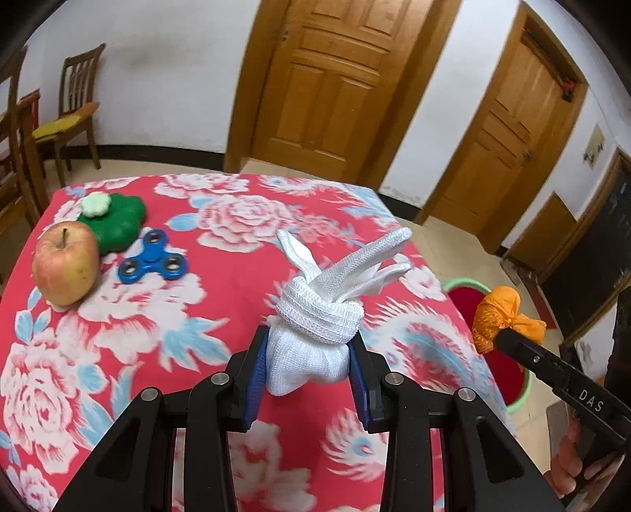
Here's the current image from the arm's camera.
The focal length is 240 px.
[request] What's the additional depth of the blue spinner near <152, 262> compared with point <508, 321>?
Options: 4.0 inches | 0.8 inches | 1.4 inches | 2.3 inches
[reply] 2.3 inches
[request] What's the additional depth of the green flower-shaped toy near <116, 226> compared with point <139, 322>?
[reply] 1.1 inches.
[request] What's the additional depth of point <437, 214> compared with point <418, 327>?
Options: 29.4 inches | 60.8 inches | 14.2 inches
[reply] 60.8 inches
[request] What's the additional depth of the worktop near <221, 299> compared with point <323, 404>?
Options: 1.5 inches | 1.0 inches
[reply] 1.5 inches
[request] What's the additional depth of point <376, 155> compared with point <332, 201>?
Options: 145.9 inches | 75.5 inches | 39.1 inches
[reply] 39.1 inches
